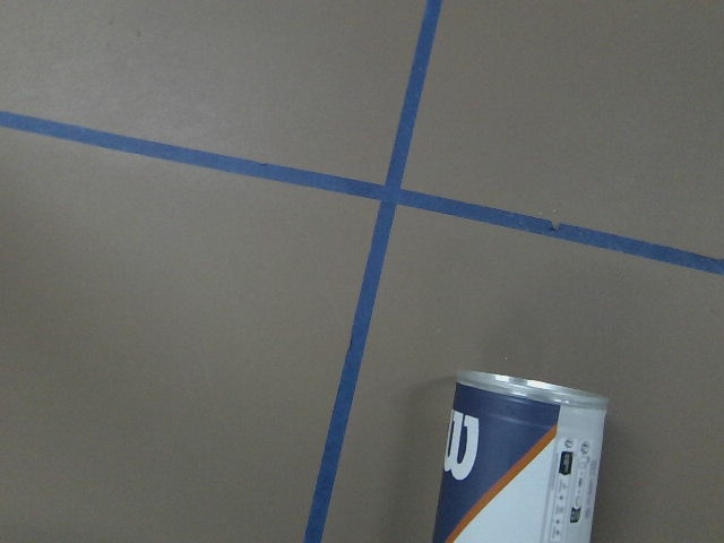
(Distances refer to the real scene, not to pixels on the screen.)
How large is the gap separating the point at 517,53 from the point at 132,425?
1.098 feet

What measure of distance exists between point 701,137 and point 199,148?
319mm

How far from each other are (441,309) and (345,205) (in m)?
0.088

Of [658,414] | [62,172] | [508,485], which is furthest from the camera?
[62,172]

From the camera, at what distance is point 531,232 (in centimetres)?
32.4

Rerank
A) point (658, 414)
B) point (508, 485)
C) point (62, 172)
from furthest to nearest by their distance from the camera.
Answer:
1. point (62, 172)
2. point (658, 414)
3. point (508, 485)

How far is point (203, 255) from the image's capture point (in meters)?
0.327

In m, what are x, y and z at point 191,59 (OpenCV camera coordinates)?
(-0.111, -0.140, 0.343)

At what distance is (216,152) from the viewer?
0.335 m

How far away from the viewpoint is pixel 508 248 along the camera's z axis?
0.323 metres

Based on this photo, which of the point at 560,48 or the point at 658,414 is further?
the point at 560,48

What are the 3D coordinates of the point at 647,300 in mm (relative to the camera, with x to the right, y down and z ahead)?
(173, 16, 318)

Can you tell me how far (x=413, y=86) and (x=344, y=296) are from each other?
0.468 feet

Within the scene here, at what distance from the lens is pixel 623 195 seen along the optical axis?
0.327 meters

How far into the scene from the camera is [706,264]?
12.62 inches

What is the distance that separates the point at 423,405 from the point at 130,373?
0.585 ft

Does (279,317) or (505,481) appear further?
(279,317)

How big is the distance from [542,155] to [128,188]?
0.263m

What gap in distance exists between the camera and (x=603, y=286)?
0.320 m

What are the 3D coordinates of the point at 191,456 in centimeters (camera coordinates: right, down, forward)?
(-10.1, 10.9, 31.2)

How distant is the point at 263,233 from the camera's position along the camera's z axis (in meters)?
0.328

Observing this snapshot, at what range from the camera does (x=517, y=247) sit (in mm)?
323
